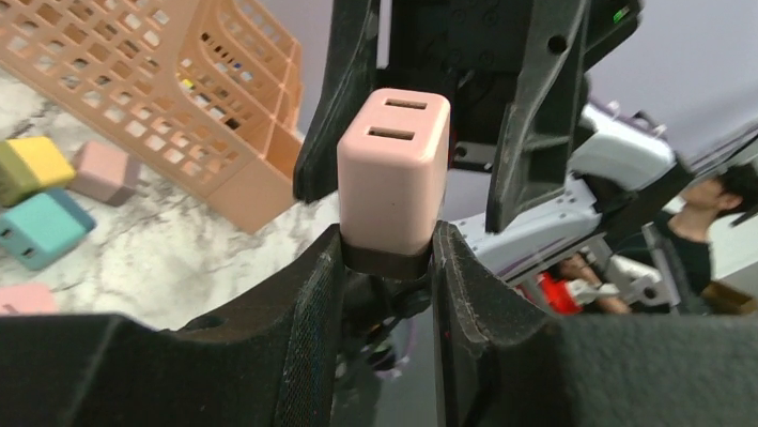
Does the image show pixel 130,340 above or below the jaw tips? Pixel 130,340 appears below the jaw tips in the image.
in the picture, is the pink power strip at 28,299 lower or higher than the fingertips The pink power strip at 28,299 is lower in the picture.
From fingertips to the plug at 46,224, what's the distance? Looks like 11.6in.
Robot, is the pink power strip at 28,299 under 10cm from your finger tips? no
